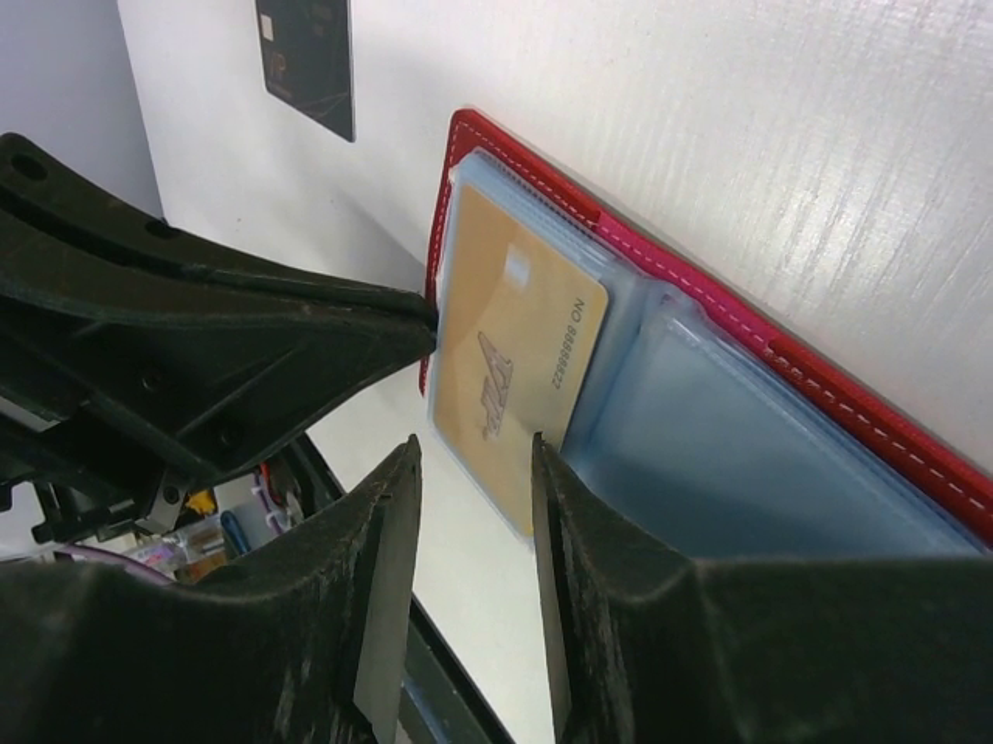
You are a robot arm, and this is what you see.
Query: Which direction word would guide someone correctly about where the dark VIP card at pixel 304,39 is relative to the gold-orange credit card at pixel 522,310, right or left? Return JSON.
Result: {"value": "left"}
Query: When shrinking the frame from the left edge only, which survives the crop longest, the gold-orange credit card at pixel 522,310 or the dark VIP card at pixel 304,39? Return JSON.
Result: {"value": "the gold-orange credit card"}
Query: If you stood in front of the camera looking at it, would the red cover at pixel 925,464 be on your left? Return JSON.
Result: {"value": "yes"}
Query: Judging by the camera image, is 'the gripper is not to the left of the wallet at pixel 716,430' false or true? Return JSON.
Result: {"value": "false"}
